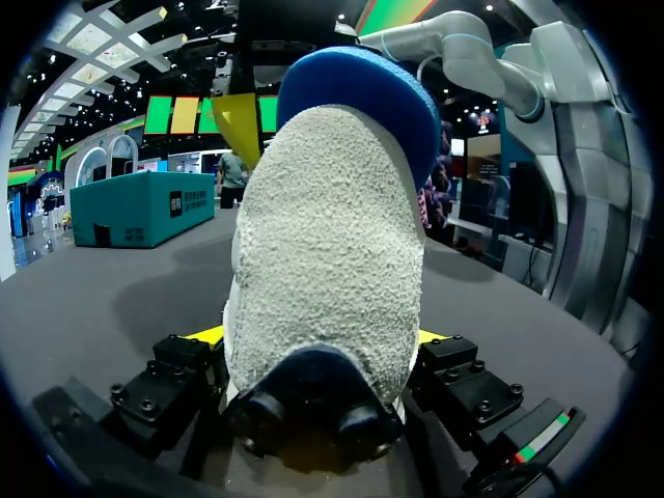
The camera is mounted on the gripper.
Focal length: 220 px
Question: What's the distance between point (377, 219) and point (438, 352) in cm?
Answer: Just about 5.4 cm.

Question: Of the two, point (188, 101) and point (438, 352), which is closest to the camera?
Answer: Point (438, 352) is the nearer one.

Question: how much further is point (459, 299) than point (298, 255) from the cam
I need it in cm.
Answer: My estimate is 15.1 cm.

